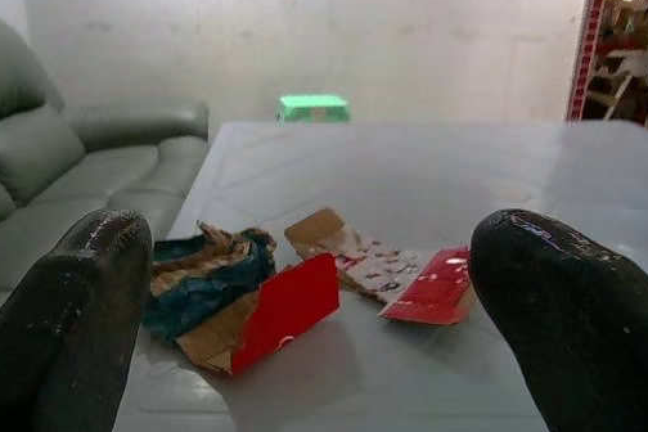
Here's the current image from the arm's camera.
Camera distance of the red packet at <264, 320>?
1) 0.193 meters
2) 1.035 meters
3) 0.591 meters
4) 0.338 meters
4
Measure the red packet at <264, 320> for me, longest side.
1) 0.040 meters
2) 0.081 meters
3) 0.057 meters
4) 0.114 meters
4
